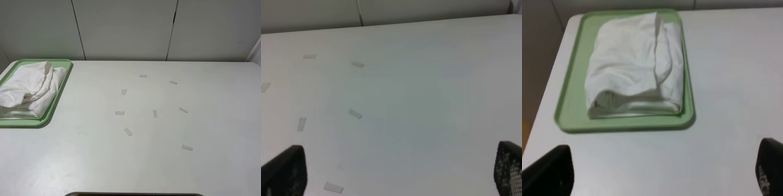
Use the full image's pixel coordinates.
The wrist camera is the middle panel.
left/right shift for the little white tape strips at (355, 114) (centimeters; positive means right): -6.7
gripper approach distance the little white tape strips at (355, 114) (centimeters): 29.9
